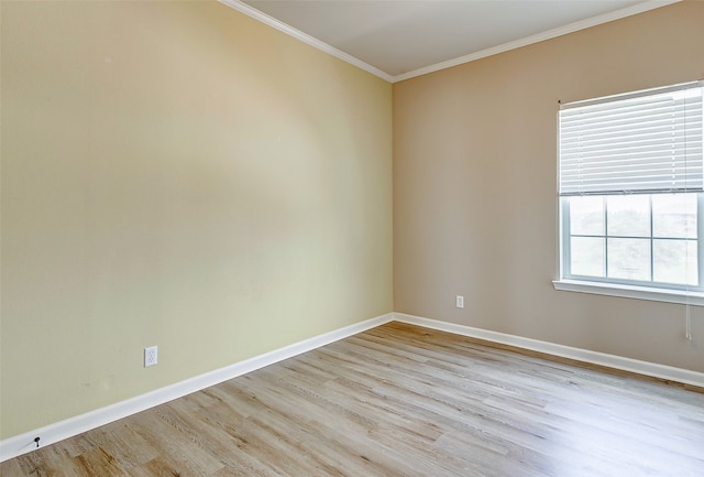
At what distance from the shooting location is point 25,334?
6.40 feet

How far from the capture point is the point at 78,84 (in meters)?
2.10

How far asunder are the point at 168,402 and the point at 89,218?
4.08 feet

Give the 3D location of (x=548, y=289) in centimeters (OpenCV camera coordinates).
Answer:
(171, 44, 332)

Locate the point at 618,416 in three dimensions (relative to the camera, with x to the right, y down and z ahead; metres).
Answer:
(1.57, 1.05, 2.25)

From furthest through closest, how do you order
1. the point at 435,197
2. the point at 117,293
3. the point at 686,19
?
the point at 435,197 > the point at 686,19 > the point at 117,293

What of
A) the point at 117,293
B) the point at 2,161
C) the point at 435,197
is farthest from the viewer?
the point at 435,197

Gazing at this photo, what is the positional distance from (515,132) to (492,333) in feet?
6.15

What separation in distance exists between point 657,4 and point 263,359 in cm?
393

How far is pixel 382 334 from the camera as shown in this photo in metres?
3.89

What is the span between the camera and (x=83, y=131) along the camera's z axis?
2.11 m

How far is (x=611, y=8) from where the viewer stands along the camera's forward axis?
2830 mm

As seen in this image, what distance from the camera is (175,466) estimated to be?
1.83 meters

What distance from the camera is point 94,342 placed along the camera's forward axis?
7.14 ft

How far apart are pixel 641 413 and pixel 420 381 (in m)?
1.32

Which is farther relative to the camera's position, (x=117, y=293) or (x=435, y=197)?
(x=435, y=197)

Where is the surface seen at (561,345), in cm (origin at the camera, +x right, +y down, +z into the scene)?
(178, 91, 326)

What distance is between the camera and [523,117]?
342 cm

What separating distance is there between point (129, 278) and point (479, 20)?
124 inches

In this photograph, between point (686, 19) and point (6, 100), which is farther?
point (686, 19)

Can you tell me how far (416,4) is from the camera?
2828mm

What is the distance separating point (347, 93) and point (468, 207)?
5.41ft

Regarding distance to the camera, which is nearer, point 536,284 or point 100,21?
point 100,21
